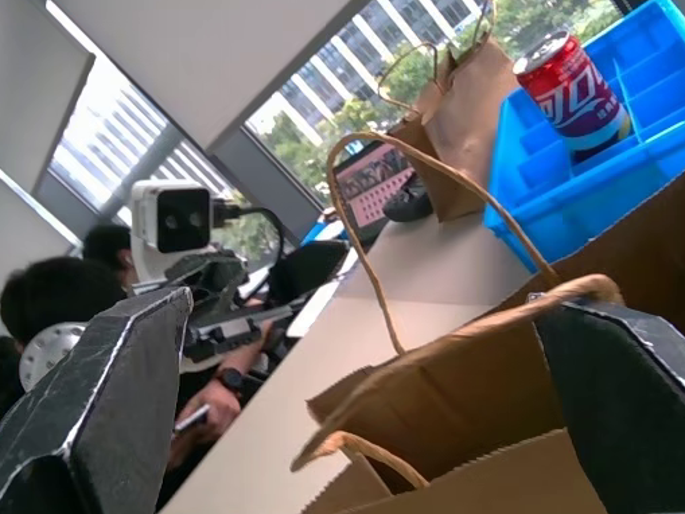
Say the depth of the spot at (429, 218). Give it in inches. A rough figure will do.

about 31 inches

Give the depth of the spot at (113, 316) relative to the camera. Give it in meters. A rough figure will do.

about 0.08 meters

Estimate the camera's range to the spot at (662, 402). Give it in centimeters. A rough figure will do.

about 7 centimeters

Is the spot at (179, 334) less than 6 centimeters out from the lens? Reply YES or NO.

NO

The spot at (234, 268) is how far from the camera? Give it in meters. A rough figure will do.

about 0.33 meters

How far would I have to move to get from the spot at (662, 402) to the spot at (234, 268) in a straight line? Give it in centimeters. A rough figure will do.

about 28 centimeters

